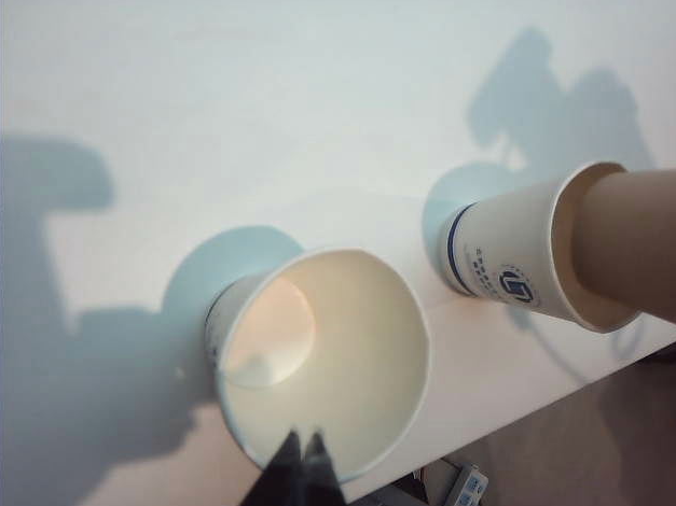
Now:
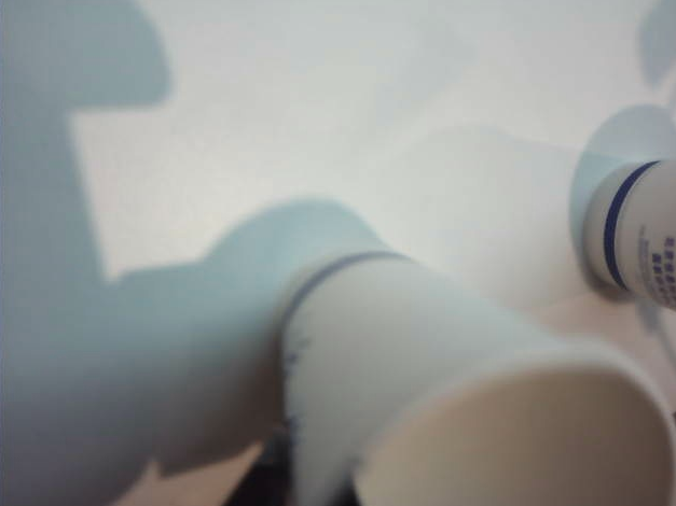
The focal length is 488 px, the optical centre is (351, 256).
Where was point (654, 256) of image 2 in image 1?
[474, 263]
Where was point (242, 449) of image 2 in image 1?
[184, 430]
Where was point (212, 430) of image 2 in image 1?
[160, 414]
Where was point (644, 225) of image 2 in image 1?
[465, 243]
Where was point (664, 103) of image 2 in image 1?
[488, 160]
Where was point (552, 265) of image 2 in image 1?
[418, 282]
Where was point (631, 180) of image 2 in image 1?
[459, 216]
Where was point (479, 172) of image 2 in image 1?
[346, 219]
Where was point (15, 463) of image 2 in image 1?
[19, 439]
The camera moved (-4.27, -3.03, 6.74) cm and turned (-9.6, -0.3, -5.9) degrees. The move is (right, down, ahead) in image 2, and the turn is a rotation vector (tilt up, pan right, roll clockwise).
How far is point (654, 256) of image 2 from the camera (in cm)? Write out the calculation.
Match in image 1: (474, 263)
Lens distortion: small
Corrected for the turn = (474, 263) rotated by (9.6, 0.3, 5.9) degrees = (481, 194)
Disparity in x = 481 - 654 = -173 px
Pixels from centre = 481 - 351 = 130 px
Depth = (focal length × move right - pixels from centre × move ahead) / disparity = (488 × (-4.27) - 130 × 6.74) / (-173) = (-2083.76 - 876.2) / (-173) = -2959.96 / (-173) = 17.1 cm
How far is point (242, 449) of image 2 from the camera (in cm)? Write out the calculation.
Match in image 1: (184, 430)
Lens distortion: small
Corrected for the turn = (184, 430) rotated by (9.6, 0.3, 5.9) degrees = (181, 325)
Disparity in y = 325 - 449 = -124 px
Pixels from centre = 325 - 256 = 69 px
Depth = (focal length × move down - pixels from centre × move ahead) / disparity = (488 × (-3.03) - 69 × 6.74) / (-124) = (-1478.64 - 465.06) / (-124) = -1943.7 / (-124) = 15.7 cm
